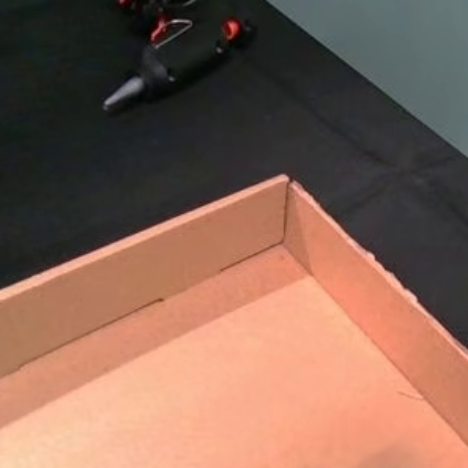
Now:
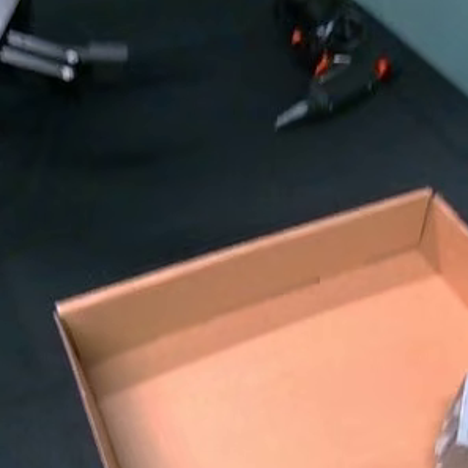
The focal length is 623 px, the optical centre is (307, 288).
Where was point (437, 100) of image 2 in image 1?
[300, 63]
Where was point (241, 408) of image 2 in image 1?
out of view
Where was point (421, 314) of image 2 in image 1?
[290, 328]
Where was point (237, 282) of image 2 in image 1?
[45, 319]
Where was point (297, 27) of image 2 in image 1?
out of view
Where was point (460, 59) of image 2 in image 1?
[336, 18]
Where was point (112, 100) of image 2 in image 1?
out of view
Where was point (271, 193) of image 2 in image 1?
[101, 191]
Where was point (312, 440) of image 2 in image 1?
out of view
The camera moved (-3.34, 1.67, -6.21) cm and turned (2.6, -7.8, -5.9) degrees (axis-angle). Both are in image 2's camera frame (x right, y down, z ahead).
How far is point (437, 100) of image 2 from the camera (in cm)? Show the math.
In image 1: (300, 63)
Lens distortion: small
With the camera's turn undone = (300, 63) rotated by (-2.6, 7.8, 5.9) degrees = (406, 97)
Parallax in x = 406 - 437 = -31 px
Pixels from centre = 406 - 307 = 99 px
Depth = (focal length · move right - pixels from centre · move ahead) / parallax = (623 · (-3.34) - 99 · (-6.21)) / (-31) = (-2080.82 - (-614.79)) / (-31) = -1466.03 / (-31) = 47.3 cm
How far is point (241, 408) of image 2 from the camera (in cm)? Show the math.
In image 1: out of view, so can't triangulate
Depth ≈ 28.8 cm
